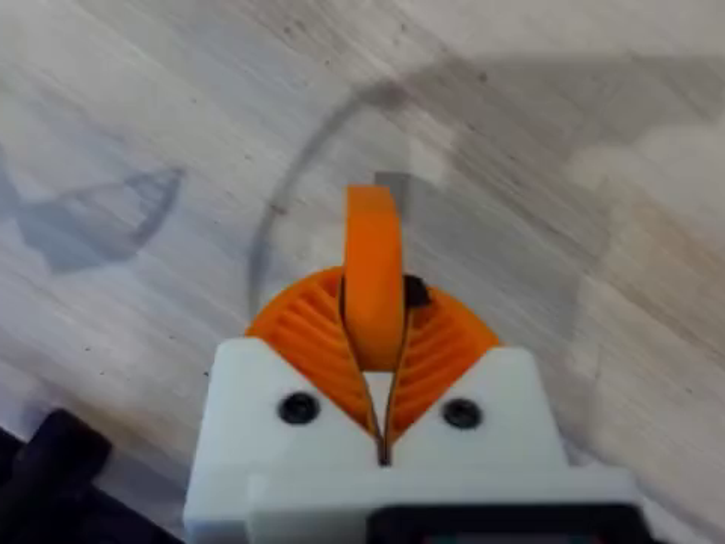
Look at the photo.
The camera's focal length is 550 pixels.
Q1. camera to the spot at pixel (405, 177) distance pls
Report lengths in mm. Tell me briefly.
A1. I'd estimate 290 mm.

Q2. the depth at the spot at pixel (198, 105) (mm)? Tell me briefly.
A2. Estimated at 289 mm.

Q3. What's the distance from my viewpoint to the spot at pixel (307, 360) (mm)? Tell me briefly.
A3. I'd estimate 165 mm.

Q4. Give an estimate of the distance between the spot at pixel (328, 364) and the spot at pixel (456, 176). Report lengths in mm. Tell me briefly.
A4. Roughly 156 mm.

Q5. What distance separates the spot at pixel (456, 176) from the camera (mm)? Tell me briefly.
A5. About 286 mm.

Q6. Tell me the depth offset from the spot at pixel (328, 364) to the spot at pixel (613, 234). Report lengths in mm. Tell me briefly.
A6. About 122 mm.

